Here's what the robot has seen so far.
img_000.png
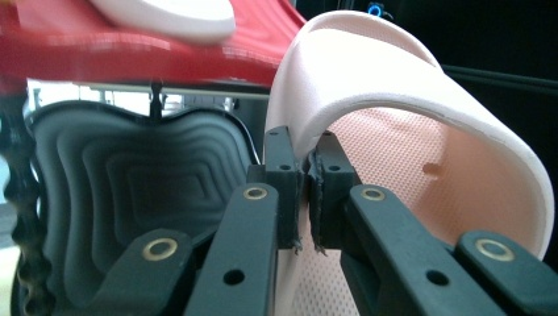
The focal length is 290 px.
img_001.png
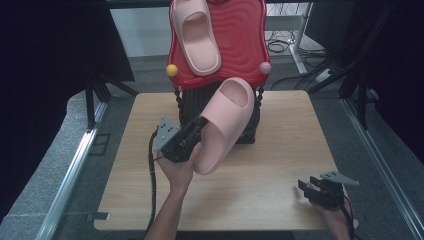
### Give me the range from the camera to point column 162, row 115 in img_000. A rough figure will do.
394 mm

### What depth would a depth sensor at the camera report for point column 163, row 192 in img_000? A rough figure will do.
329 mm

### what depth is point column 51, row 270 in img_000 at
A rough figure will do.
234 mm

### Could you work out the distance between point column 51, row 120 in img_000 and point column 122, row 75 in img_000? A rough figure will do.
247 mm

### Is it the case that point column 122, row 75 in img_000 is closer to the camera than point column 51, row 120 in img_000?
Yes

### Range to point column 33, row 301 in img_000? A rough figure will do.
182 mm

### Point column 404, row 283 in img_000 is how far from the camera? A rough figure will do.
50 mm

